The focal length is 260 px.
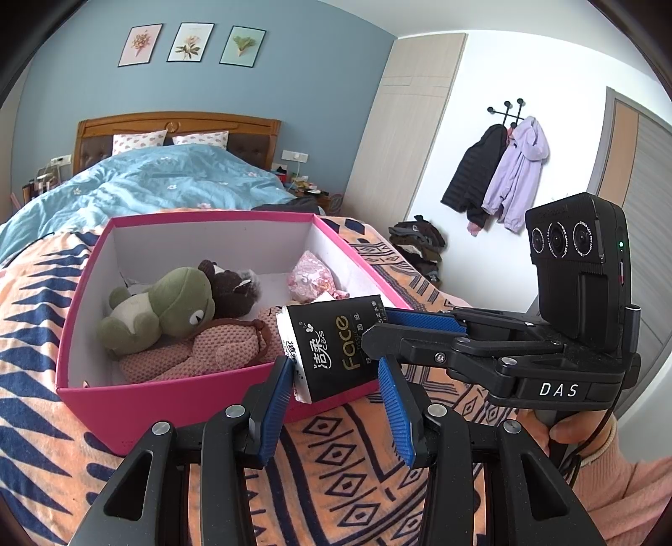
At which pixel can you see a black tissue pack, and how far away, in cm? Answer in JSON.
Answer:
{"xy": [336, 345], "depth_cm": 12.7}

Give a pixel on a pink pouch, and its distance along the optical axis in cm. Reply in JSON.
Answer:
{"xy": [311, 279], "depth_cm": 32.8}

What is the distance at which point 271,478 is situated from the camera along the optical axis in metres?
0.172

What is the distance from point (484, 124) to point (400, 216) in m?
1.007

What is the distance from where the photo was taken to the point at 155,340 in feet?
0.627

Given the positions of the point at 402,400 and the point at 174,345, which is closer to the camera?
the point at 402,400

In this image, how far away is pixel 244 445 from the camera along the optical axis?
6.5 centimetres

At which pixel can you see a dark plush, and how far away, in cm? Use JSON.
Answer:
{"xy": [233, 290], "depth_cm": 26.4}

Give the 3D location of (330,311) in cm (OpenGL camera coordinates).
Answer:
(-0.4, -0.8, -13.3)

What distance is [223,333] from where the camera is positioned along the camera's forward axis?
0.688 feet

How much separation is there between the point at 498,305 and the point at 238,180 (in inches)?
68.00

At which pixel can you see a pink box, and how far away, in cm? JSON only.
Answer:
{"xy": [177, 399], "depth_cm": 12.1}

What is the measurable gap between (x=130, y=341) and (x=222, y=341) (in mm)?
87

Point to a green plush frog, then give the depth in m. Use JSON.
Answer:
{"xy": [168, 307], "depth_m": 0.189}

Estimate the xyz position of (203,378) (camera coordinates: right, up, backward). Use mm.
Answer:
(-73, -44, -122)

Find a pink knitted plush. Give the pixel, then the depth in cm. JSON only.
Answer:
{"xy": [198, 349], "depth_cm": 20.2}

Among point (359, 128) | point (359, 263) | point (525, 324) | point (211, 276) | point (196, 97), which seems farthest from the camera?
point (359, 128)

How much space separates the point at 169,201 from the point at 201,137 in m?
1.063

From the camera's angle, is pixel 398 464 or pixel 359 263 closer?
pixel 398 464

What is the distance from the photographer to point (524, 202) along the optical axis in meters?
1.081

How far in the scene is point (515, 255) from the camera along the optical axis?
49.10 inches

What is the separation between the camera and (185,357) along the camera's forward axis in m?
0.202

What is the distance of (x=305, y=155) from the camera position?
2.090m
